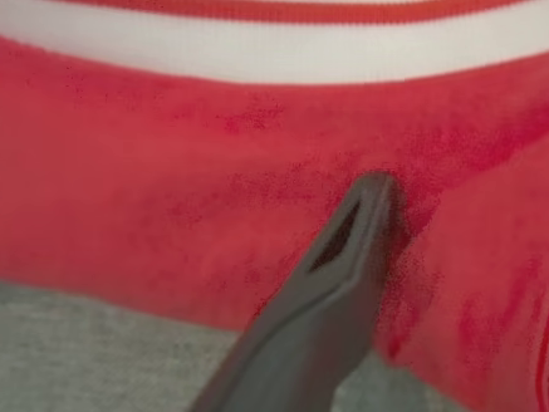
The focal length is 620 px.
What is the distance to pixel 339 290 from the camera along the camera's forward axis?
0.265 feet

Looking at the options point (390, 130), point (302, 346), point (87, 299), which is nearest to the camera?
point (302, 346)

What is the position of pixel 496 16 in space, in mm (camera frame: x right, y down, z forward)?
(35, -31, 96)

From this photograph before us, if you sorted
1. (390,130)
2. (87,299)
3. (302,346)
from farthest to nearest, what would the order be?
(87,299)
(390,130)
(302,346)

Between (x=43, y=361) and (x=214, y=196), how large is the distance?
0.135 ft

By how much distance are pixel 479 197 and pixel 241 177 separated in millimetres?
41

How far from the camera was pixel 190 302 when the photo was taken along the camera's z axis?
114 millimetres

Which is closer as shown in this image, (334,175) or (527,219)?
(527,219)

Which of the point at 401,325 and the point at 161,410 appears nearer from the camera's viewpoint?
the point at 401,325

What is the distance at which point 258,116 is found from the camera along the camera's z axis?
11.3cm

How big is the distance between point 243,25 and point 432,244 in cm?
5.4

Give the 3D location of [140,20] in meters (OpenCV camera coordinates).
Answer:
(-0.024, -0.034, 0.125)

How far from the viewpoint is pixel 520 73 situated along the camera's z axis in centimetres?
9.2

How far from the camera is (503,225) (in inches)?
3.34

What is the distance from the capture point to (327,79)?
0.109 m

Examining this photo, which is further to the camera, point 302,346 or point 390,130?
point 390,130

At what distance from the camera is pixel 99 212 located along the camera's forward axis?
121mm

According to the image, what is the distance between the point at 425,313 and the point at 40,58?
0.291ft

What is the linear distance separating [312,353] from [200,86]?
0.060 meters

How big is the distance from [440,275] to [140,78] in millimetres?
67

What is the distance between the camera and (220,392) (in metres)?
0.074

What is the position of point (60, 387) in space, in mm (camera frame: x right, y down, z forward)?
(-34, 30, 124)

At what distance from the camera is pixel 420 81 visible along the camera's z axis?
0.101 m
